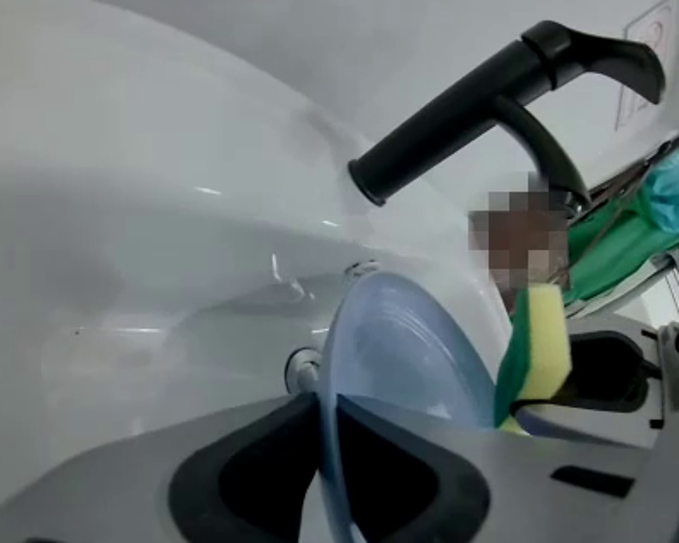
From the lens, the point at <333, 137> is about 192 millimeters away.
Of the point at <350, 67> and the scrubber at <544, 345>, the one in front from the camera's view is the scrubber at <544, 345>.
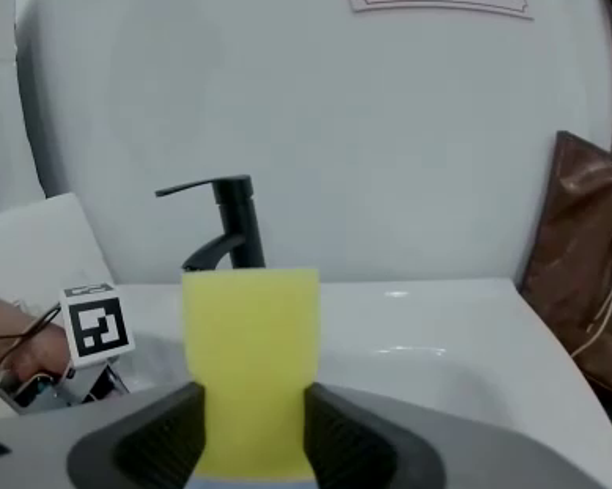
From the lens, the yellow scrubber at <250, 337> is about 99 millimeters away.
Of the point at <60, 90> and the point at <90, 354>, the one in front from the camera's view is the point at <90, 354>.
